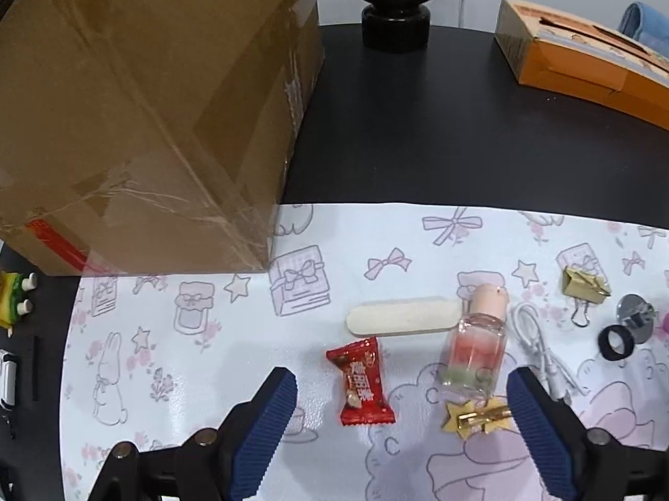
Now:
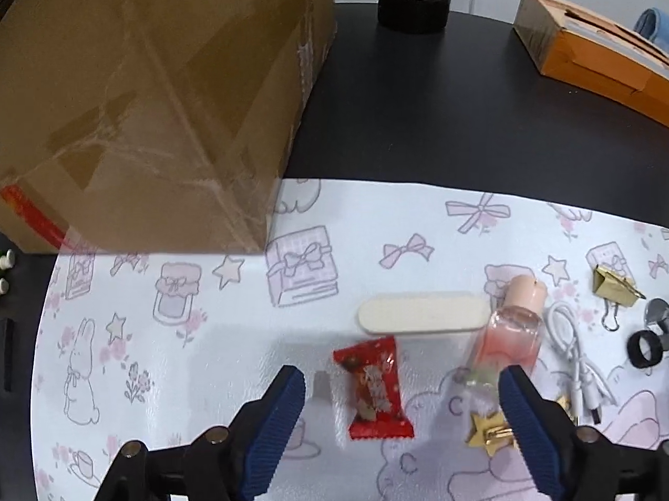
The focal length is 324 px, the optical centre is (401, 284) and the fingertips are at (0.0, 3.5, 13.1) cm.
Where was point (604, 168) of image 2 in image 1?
[581, 172]
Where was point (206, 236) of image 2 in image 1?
[216, 259]
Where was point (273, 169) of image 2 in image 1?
[270, 198]
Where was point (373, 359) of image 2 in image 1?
[358, 356]
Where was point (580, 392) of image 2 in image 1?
[546, 382]
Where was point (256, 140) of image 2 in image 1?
[253, 178]
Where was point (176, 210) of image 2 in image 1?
[191, 240]
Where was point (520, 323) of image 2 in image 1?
[486, 326]
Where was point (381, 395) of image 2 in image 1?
[365, 386]
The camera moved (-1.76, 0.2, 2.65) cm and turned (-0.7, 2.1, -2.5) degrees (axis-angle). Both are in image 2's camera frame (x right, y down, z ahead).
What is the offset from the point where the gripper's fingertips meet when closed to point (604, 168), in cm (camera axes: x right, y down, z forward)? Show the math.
Match in image 1: (581, 172)
Lens distortion: too large to triangulate
Estimated depth ≈ 21.5 cm
Right of the camera ≈ 16.7 cm
Down from the camera ≈ -9.5 cm
From the fingertips = (right, down, depth) − fingertips = (16.7, -9.5, 21.5) − (0.0, 3.5, 13.1) = (16.7, -13.0, 8.4) cm
Between the fingers? no
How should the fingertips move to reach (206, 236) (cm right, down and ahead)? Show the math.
Match in image 1: (216, 259)
Lens distortion: too large to triangulate
Estimated depth ≈ 13.6 cm
Right of the camera ≈ -9.5 cm
Down from the camera ≈ -2.4 cm
From the fingertips = (right, down, depth) − fingertips = (-9.5, -2.4, 13.6) − (0.0, 3.5, 13.1) = (-9.5, -5.9, 0.5) cm
Between the fingers? no
